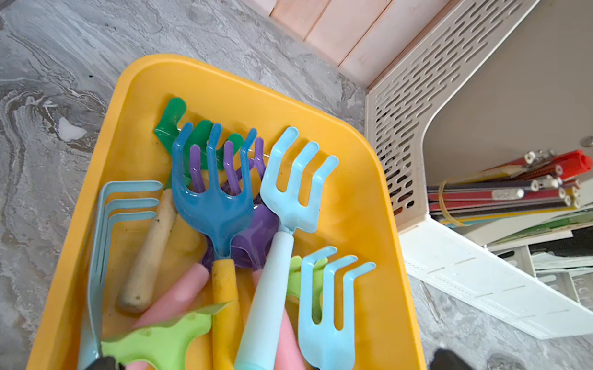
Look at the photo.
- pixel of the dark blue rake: x=211, y=197
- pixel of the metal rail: Metal rail not found.
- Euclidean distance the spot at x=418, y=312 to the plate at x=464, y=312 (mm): No plate visible.
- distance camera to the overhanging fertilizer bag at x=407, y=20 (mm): No overhanging fertilizer bag visible.
